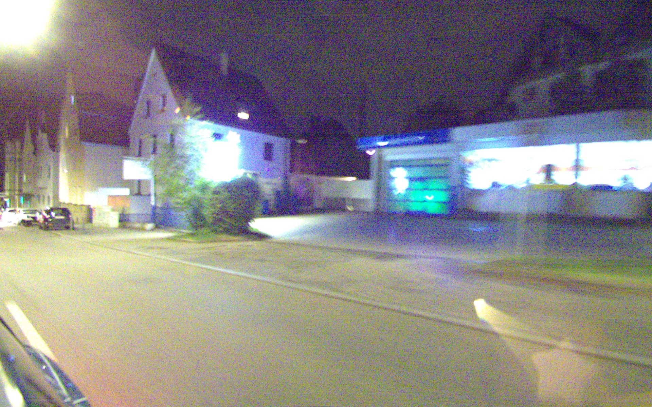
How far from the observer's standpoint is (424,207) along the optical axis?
19.0 m

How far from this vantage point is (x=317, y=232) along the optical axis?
14.4 meters

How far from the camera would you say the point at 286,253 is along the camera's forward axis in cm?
983

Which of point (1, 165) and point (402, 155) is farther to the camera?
point (1, 165)

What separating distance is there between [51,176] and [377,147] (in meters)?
38.4

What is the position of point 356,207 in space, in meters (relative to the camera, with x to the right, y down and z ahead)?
(2.28, 0.29, 21.71)

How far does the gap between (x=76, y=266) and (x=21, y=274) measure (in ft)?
3.62

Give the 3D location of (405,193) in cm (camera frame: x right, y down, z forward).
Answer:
(494, -48, 1982)

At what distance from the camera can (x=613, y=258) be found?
6.94 meters

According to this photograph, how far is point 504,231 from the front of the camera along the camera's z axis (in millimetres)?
12110

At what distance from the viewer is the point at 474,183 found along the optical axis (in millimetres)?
17123

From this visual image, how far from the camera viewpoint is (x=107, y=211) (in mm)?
24641

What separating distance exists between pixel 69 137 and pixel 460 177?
3567cm

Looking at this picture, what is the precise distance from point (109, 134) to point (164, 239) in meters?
21.2

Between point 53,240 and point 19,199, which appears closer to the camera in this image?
point 53,240

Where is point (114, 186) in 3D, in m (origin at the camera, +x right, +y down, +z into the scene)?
(-18.97, -1.40, 31.18)

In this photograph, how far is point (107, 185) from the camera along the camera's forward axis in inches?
1211

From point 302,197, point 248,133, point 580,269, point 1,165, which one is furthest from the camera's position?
point 1,165

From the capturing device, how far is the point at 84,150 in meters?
29.7

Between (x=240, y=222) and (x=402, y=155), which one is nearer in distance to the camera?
(x=240, y=222)

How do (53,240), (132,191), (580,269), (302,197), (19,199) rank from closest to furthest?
1. (580,269)
2. (53,240)
3. (302,197)
4. (132,191)
5. (19,199)

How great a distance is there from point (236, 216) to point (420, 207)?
10.6 m

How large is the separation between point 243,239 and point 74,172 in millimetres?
27364
